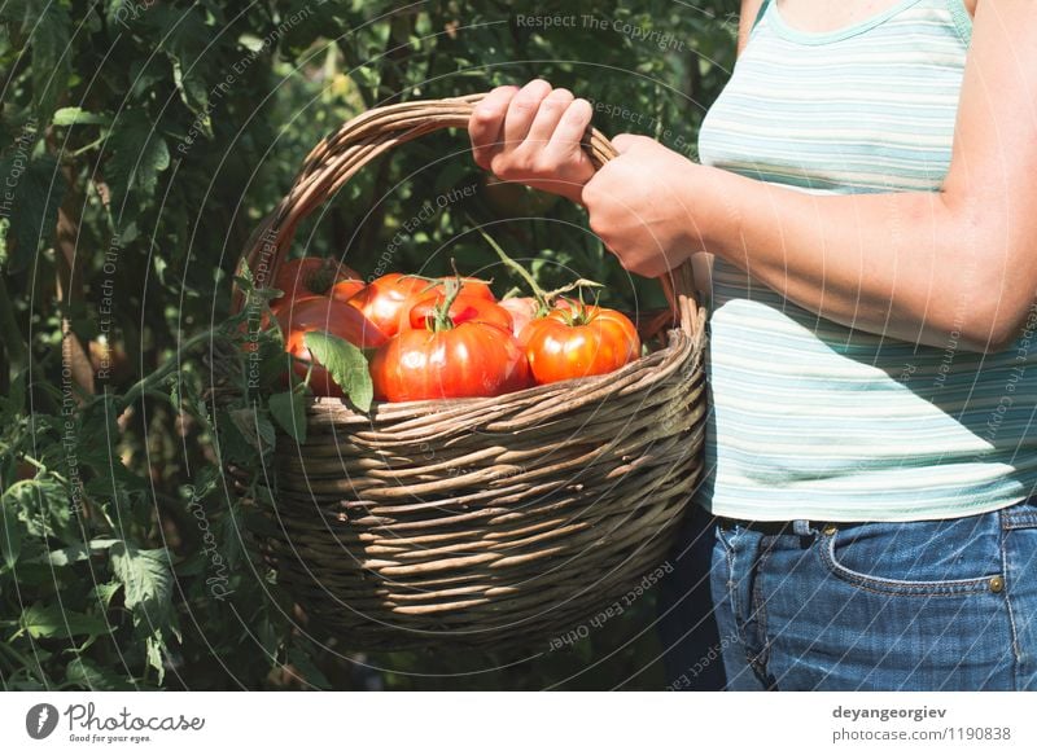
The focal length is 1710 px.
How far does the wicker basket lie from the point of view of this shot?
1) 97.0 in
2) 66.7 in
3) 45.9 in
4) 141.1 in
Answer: 3)
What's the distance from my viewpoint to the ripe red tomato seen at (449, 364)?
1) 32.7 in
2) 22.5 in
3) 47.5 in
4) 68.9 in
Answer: 3)
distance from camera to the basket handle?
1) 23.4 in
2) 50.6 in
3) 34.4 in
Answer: 2)
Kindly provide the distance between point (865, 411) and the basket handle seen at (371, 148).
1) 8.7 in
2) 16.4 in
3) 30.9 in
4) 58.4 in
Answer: 2)
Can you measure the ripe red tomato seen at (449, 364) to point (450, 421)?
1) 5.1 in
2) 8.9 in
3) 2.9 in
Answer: 3)
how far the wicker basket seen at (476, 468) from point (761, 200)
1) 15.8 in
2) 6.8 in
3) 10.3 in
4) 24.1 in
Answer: 3)
